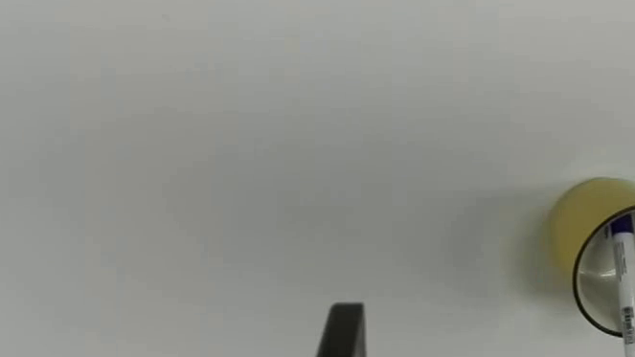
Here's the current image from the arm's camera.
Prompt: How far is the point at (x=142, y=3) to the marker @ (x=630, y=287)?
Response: About 37.0 cm.

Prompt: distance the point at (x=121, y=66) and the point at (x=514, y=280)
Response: approx 31.9 cm

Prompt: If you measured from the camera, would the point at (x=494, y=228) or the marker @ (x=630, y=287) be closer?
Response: the marker @ (x=630, y=287)

